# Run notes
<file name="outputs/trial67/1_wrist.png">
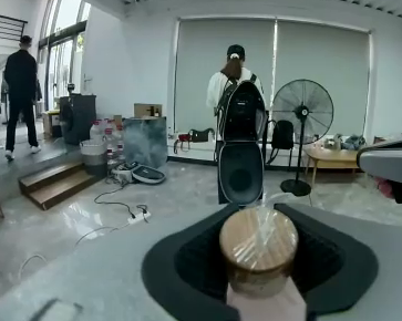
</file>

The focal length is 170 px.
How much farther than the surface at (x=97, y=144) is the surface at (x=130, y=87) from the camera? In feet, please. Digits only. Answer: 1.9
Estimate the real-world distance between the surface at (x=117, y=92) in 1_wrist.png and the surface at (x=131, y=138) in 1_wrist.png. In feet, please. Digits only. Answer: 3.7
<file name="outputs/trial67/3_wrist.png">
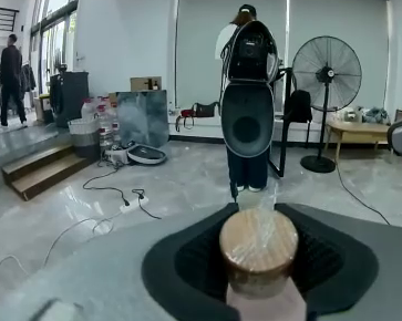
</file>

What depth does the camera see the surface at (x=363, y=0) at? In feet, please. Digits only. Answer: 3.1
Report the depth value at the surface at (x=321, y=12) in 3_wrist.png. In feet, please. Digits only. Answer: 4.4
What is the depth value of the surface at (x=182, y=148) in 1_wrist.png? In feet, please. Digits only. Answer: 9.7
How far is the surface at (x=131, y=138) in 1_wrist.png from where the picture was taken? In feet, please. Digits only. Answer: 8.6
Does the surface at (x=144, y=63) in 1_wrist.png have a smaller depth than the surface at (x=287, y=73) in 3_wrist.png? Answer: no
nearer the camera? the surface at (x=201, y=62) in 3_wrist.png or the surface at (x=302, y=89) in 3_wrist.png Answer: surface at (x=302, y=89) in 3_wrist.png
